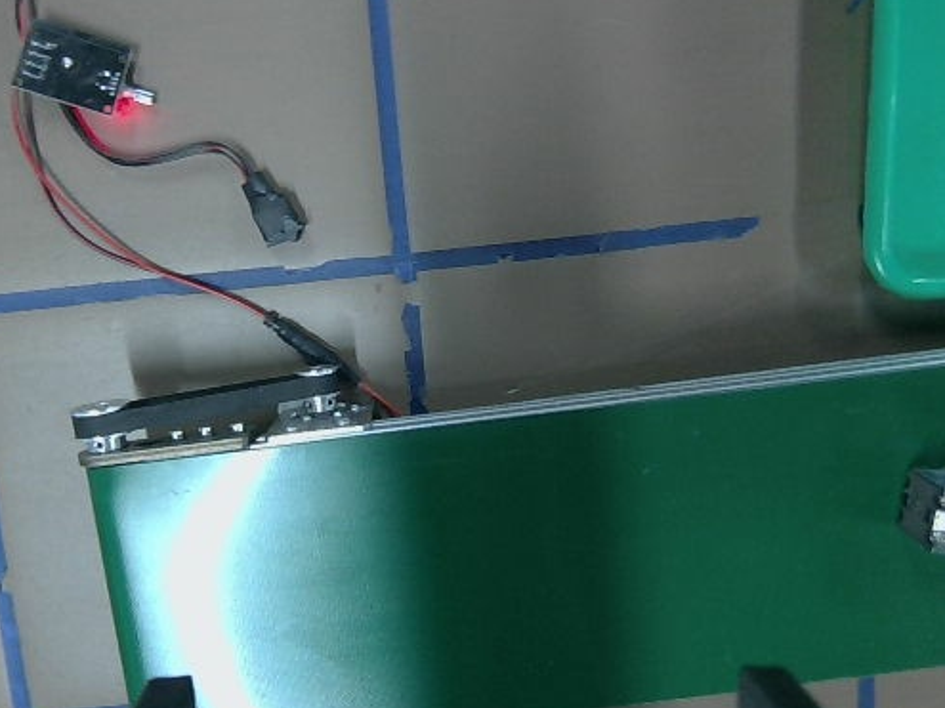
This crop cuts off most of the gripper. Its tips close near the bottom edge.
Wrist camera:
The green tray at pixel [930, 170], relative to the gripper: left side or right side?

Right.

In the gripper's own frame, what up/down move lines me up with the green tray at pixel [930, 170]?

12.8 cm up.

